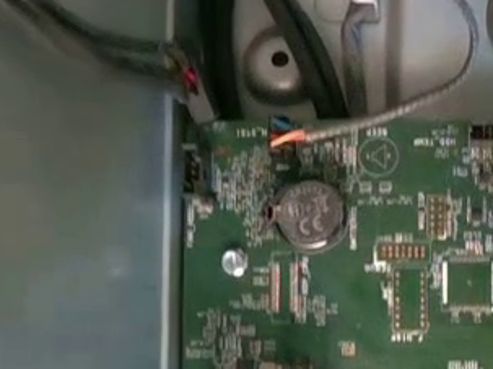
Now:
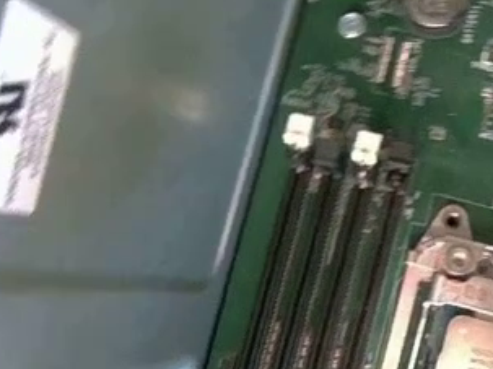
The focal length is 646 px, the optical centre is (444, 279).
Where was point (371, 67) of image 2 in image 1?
[265, 299]
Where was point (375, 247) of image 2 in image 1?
out of view
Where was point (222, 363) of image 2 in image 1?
out of view
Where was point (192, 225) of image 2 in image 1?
out of view
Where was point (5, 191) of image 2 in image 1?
out of view
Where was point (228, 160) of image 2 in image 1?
out of view
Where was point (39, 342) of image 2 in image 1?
out of view
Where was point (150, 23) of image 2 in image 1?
out of view
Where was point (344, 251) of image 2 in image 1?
out of view
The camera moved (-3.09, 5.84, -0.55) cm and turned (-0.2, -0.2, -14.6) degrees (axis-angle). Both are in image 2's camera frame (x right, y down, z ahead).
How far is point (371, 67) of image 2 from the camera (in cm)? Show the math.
Match in image 1: (265, 299)
Lens distortion: small
Without the rotation = (265, 299) rotated by (0.2, 0.2, 14.6) degrees = (268, 251)
Shift in y = 251 - 67 = 184 px
Pixels from centre = 251 - 279 = -28 px
Depth = (focal length · move down - pixels from centre · move ahead) / shift = (646 · 5.84 - (-28) · (-0.55)) / 184 = (3772.64 - 15.4) / 184 = 3757.24 / 184 = 20.4 cm
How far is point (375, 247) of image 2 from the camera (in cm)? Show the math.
Match in image 1: out of view, so can't triangulate
Depth ≈ 19.6 cm
